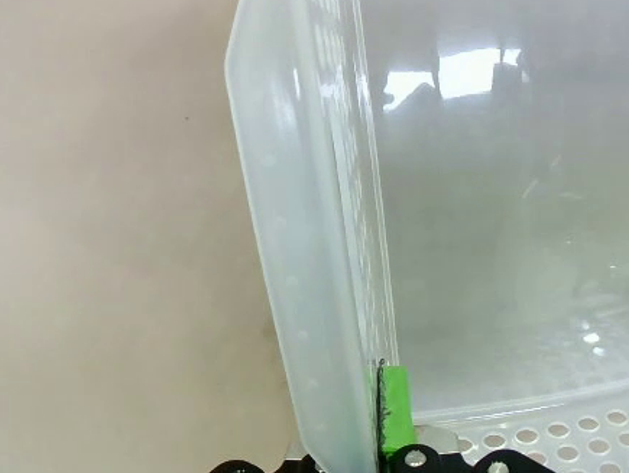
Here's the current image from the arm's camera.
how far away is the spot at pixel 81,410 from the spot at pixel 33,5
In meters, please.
approx 0.161 metres
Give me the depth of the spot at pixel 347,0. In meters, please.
It's 0.138 metres away.
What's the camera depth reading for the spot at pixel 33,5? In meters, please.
About 0.148 metres from the camera.
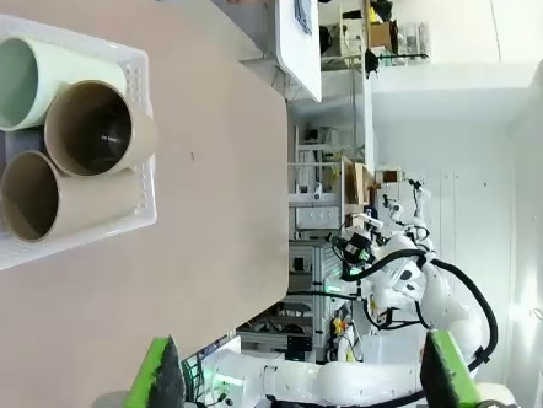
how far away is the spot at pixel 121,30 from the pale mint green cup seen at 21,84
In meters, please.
approx 0.223 metres
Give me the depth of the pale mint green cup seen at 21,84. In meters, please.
It's 0.387 metres away.
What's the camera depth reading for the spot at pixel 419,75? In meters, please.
About 4.011 metres from the camera.
